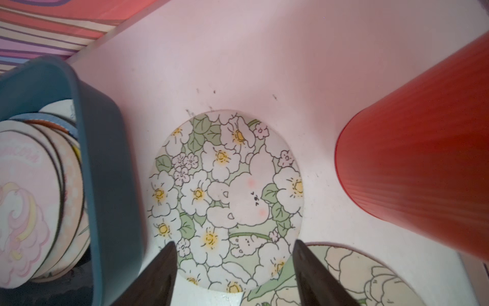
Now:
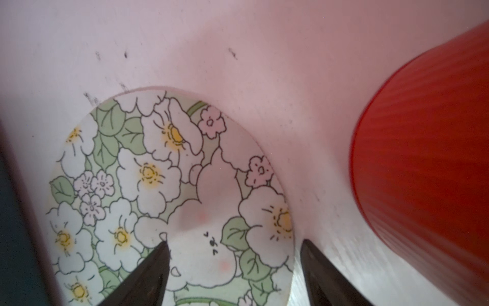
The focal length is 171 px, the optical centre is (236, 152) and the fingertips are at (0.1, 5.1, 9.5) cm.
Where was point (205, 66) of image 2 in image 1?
[259, 102]
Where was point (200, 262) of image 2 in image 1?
[247, 210]
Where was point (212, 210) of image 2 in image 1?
[257, 179]
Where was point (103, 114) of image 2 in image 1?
[197, 122]
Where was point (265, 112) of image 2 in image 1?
[291, 127]
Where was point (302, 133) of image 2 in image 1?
[310, 140]
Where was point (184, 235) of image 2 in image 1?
[238, 193]
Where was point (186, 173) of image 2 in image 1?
[244, 157]
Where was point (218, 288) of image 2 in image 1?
[257, 226]
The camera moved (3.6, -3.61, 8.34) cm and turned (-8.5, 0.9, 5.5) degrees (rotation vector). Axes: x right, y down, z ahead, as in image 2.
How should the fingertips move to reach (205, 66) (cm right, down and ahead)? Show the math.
Match in image 1: (259, 102)
Lens distortion: small
With the camera's turn undone = (259, 102) rotated by (8.5, -0.9, -5.5) degrees = (251, 71)
Disparity in x = 251 - 205 = 46 px
Pixels from centre = 251 - 236 = 15 px
Depth = (focal length * move right - pixels from centre * move ahead) / disparity = (171 * 3.6 - 15 * 8.34) / 46 = (615.6 - 125.1) / 46 = 490.5 / 46 = 10.7 cm
Right of the camera ≈ -2.0 cm
Down from the camera ≈ -5.0 cm
From the fingertips = (right, down, depth) - fingertips = (-2.0, -5.0, 10.7) - (0.1, 5.1, 9.5) = (-2.1, -10.1, 1.2) cm
Between the fingers? no
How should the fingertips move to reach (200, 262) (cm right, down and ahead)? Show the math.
Match in image 1: (247, 210)
Lens distortion: small
With the camera's turn undone = (247, 210) rotated by (8.5, -0.9, -5.5) degrees = (248, 182)
Disparity in y = 182 - 262 = -80 px
Pixels from centre = 182 - 152 = 30 px
Depth = (focal length * move down - pixels from centre * move ahead) / disparity = (171 * (-3.61) - 30 * 8.34) / (-80) = (-617.31 - 250.2) / (-80) = -867.51 / (-80) = 10.8 cm
Right of the camera ≈ -2.3 cm
Down from the camera ≈ 6.5 cm
From the fingertips = (right, down, depth) - fingertips = (-2.3, 6.5, 10.8) - (0.1, 5.1, 9.5) = (-2.4, 1.4, 1.3) cm
Between the fingers? no
